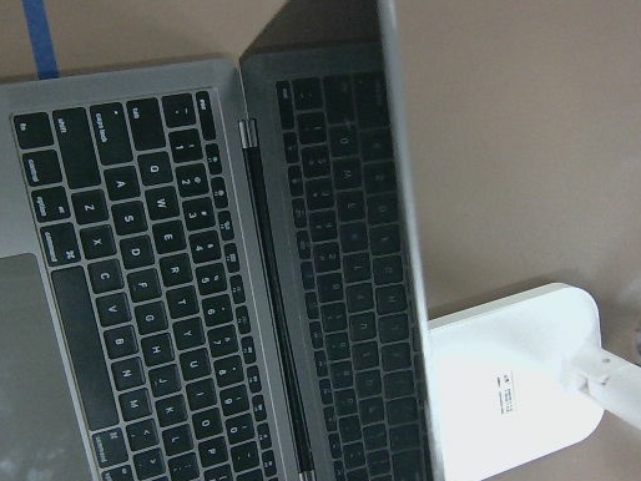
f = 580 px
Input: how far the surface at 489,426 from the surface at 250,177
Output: 23.9 centimeters
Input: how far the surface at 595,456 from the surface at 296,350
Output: 26.5 centimeters
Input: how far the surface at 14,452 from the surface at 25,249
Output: 11.5 centimeters
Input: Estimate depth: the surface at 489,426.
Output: 40.5 centimeters
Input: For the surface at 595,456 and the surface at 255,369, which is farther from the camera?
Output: the surface at 595,456
